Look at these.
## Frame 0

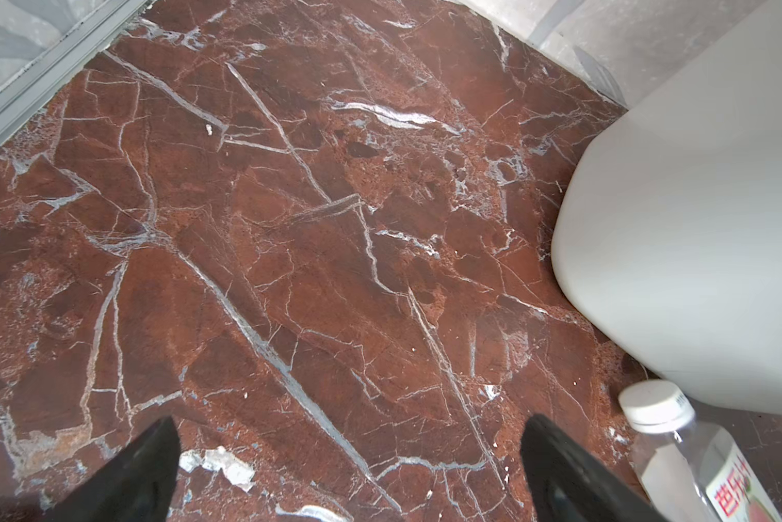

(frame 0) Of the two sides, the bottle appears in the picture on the right.
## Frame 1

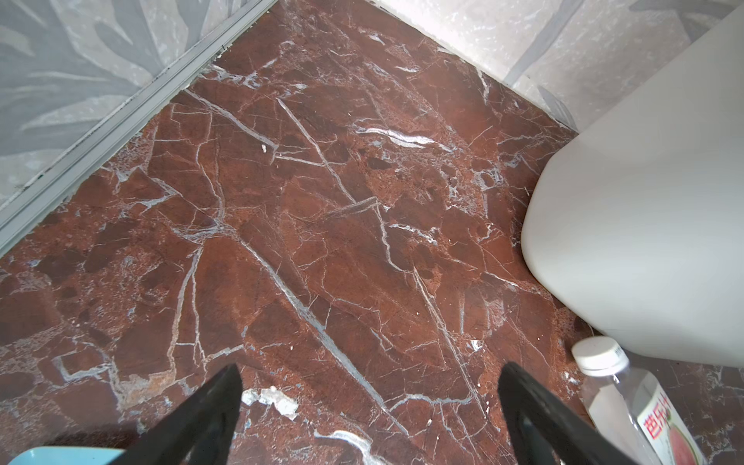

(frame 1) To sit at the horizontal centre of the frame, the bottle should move left.
